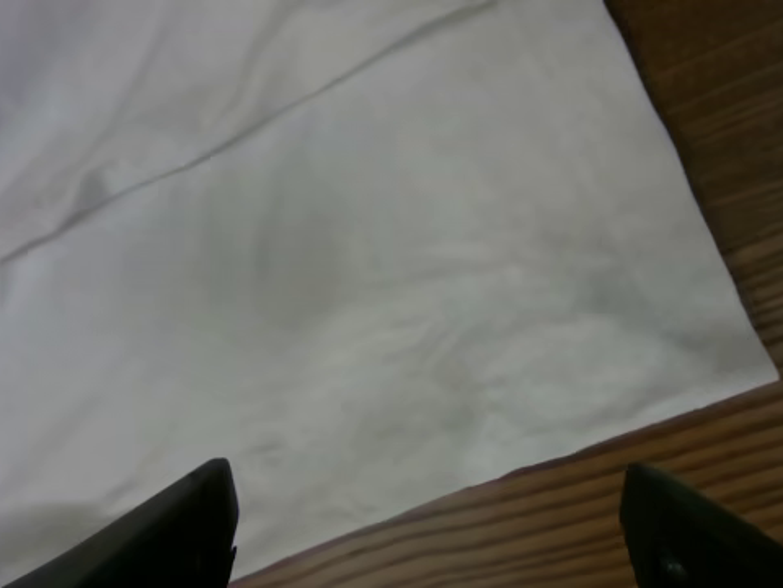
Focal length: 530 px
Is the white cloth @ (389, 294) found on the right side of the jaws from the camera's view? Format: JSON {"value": false}
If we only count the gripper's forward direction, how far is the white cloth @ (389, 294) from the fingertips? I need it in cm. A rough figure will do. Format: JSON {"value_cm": 9}
